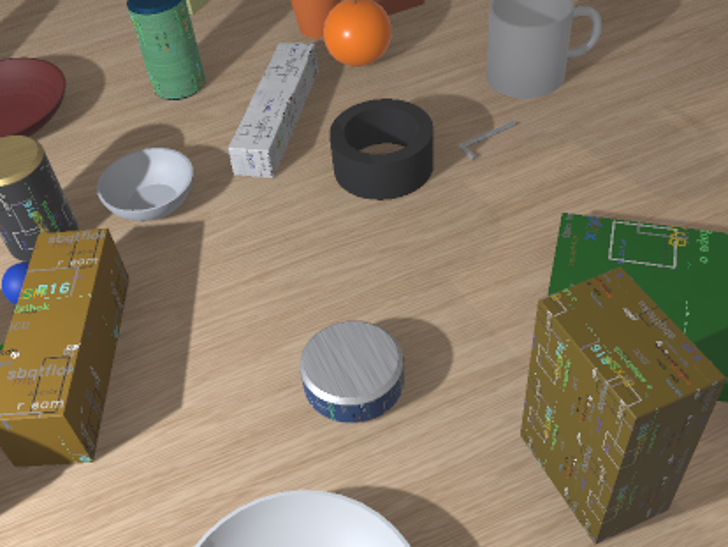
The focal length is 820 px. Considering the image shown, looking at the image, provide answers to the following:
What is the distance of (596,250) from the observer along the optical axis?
2.447ft

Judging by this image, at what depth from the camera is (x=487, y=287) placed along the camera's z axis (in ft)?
2.479

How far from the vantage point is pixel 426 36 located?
1042mm

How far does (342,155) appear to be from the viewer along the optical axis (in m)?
0.824

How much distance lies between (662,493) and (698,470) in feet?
0.222

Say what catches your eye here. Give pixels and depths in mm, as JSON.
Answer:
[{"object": "mug", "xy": [533, 50], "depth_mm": 894}, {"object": "can", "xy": [352, 371], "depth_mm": 659}]

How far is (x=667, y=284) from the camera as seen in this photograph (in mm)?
714

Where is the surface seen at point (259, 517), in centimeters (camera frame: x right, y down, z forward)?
(-7.6, 17.7, 58.9)

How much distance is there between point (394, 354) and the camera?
0.668 m

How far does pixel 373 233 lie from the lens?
81.4 cm

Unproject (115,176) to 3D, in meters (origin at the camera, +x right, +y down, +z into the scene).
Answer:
(-0.266, -0.103, 0.866)

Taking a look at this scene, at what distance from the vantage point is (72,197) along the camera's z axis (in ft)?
2.900
